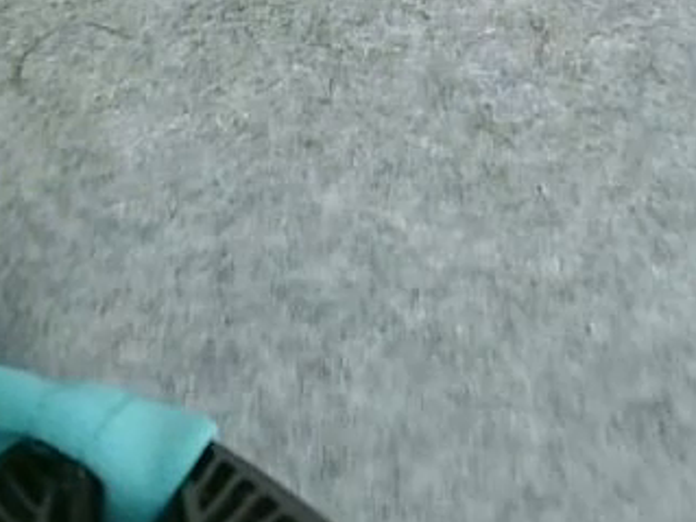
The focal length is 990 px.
What's the camera's distance to pixel column 581, row 319?
=> 9.6 in.
What's the camera's distance to pixel column 540, row 361?
=> 9.4 in.
What's the camera's distance to pixel column 487, row 468?
=> 9.0 in.
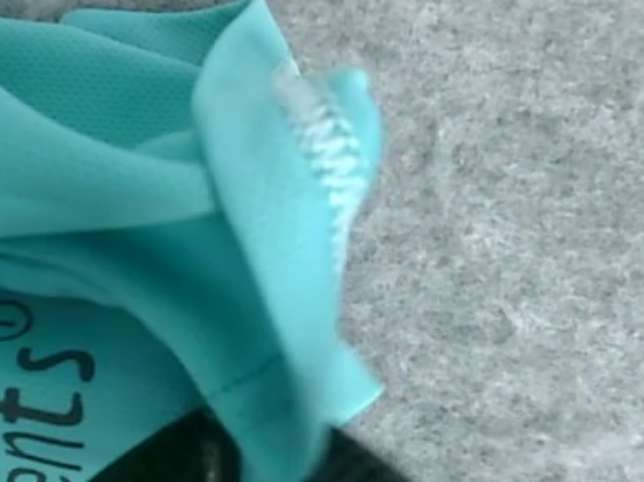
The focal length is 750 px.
What's the camera's distance to pixel column 461, row 233?
=> 6.2 in.
What's the camera's distance to pixel column 329, row 464?
=> 4.4 in.
What's the camera's distance to pixel column 514, row 43?
=> 6.5 in.
